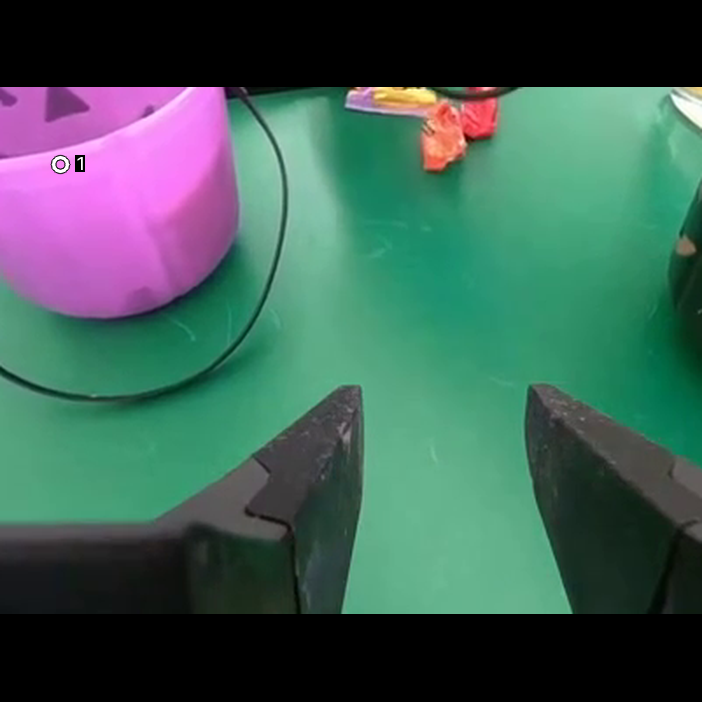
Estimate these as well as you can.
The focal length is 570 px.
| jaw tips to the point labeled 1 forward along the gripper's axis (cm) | 15 |
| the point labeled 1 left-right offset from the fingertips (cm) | left: 15 |
